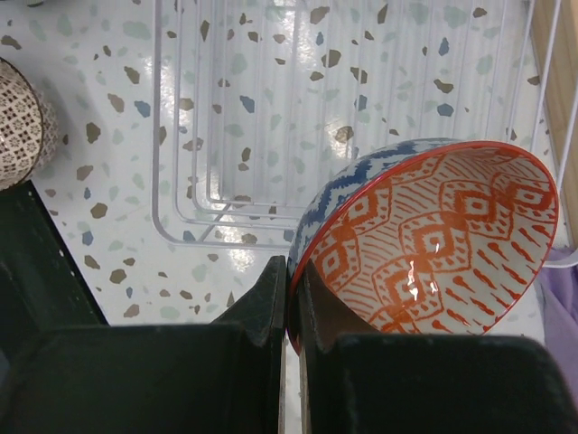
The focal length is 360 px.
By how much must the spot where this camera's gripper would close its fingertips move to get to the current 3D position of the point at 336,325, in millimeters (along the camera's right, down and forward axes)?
(10, 5, -70)

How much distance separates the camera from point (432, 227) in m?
0.172

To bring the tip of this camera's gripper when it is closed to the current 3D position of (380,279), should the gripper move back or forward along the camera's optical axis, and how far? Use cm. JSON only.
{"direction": "forward", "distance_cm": 2.7}

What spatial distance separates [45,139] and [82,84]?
8.0 cm

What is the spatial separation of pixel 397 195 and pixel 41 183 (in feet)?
1.189

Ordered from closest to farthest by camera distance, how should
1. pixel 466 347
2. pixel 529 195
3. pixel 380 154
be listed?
pixel 466 347 → pixel 380 154 → pixel 529 195

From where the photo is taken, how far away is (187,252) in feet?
1.203

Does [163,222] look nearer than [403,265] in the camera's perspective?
No

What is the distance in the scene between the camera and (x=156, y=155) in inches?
13.79

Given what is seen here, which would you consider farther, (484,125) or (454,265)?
(484,125)

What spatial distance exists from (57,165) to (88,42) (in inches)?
4.86

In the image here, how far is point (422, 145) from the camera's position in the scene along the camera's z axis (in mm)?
119

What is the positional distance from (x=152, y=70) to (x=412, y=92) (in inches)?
9.83

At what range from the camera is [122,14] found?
0.330 meters

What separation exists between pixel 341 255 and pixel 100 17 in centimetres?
33.5

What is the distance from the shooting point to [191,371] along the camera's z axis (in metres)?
0.032

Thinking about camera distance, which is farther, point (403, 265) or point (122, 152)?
point (122, 152)

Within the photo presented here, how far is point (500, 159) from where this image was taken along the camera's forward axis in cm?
13.7

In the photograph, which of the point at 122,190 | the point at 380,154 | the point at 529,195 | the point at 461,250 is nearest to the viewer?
the point at 380,154

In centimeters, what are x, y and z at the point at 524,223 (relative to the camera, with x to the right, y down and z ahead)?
(10.0, 0.1, 15.5)

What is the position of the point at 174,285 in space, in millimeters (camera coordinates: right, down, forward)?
(-127, 66, 372)

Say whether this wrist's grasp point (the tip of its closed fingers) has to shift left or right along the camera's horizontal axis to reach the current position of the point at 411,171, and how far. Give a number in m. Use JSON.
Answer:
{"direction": "right", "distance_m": 0.052}

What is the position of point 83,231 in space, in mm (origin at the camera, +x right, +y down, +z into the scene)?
(-220, 9, 364)

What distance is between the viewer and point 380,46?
0.330 m

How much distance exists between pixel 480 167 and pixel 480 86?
235 millimetres

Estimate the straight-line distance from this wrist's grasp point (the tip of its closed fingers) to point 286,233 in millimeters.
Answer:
212

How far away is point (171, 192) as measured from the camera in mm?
356
